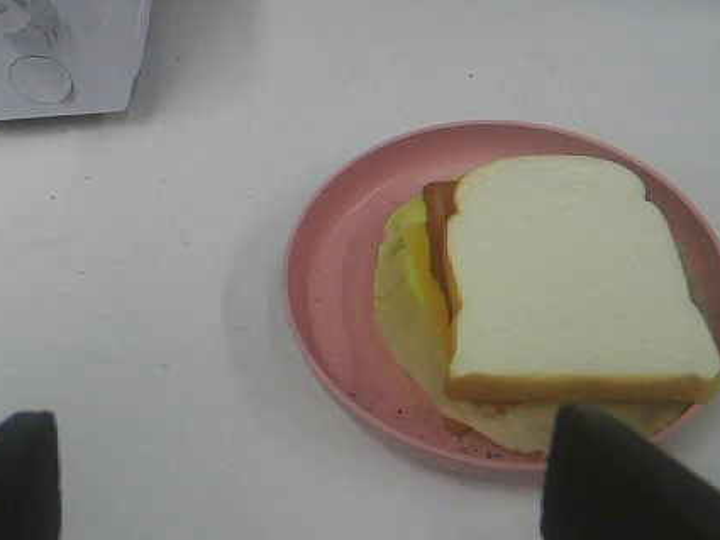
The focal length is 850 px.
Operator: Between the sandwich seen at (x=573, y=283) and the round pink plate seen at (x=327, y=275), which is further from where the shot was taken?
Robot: The round pink plate.
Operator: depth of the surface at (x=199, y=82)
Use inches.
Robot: 21.9 in.
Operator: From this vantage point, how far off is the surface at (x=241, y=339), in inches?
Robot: 16.8 in.
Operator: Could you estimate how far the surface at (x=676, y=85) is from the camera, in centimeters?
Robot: 53.8 cm.
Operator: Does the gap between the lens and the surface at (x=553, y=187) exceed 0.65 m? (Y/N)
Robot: N.
